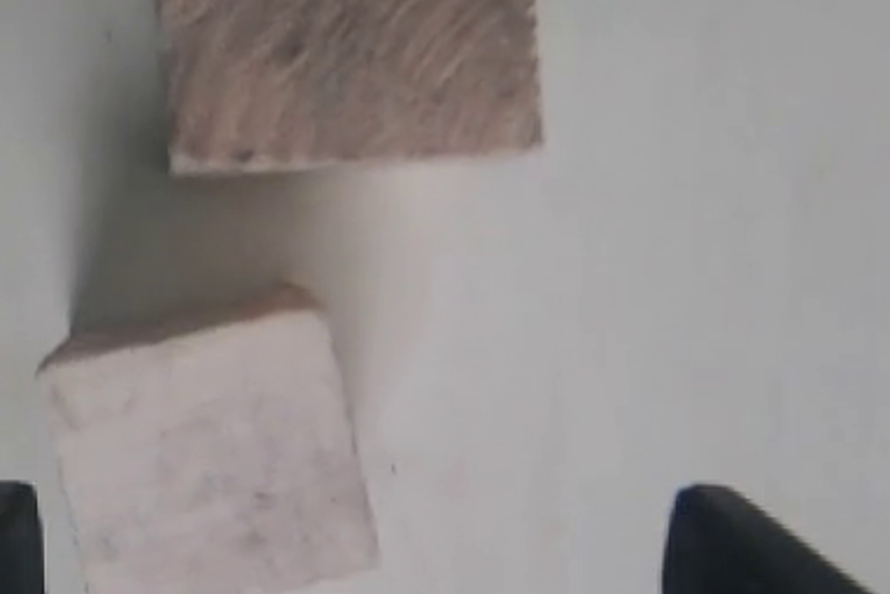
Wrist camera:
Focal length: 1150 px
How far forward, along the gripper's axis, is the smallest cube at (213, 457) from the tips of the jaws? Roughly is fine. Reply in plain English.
1 in more.
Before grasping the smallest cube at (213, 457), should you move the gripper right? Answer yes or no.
No
